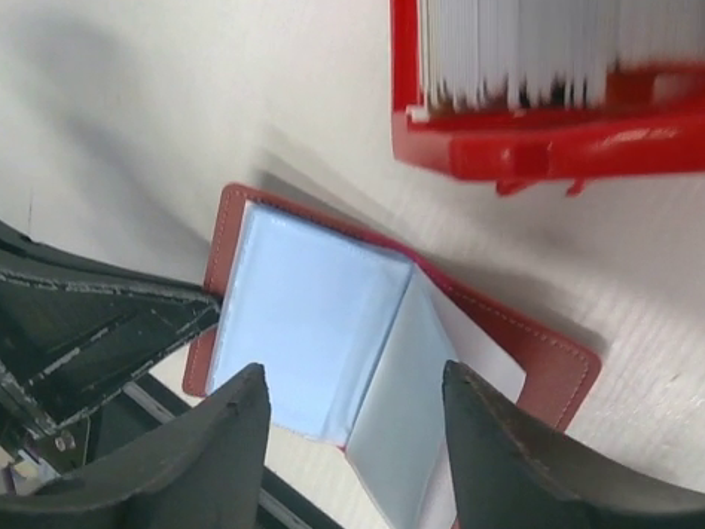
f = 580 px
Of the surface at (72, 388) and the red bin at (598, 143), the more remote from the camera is the surface at (72, 388).
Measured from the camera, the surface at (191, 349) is 25.4 cm away.
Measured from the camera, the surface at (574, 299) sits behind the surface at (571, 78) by 7.1 cm.
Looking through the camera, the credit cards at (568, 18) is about 12.4 cm away.
